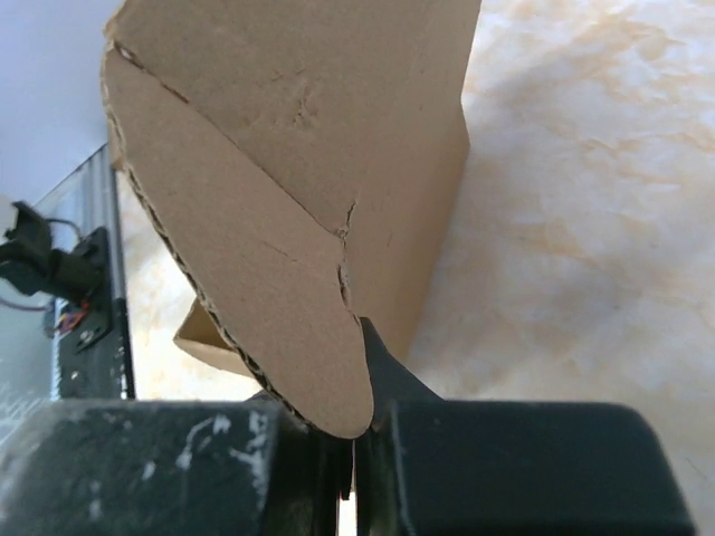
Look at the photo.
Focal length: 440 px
Operator: Guess how far pixel <542, 285> is from the lens. Use cm.
Robot: 33.3 cm
Operator: Guess how far pixel <159, 310> is from the lens. Use cm.
Robot: 53.8 cm
Operator: Guess how far pixel <541, 75> is from the lens. Use cm.
Robot: 40.8 cm
Operator: Guess how far pixel <499, 194> is from the lens. Use cm.
Robot: 38.0 cm
Operator: Guess how far pixel <486, 162> is from the lens. Use cm.
Robot: 39.9 cm
